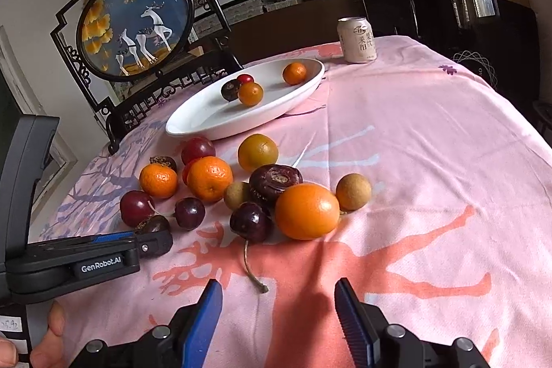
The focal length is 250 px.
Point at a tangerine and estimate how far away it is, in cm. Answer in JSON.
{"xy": [306, 210], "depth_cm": 14.4}
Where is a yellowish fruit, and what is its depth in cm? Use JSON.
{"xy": [353, 192], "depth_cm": 15.4}
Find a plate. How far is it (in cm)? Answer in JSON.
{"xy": [206, 114], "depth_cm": 37.9}
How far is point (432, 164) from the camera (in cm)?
16.6
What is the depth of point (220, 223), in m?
0.199
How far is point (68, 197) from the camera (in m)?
0.434
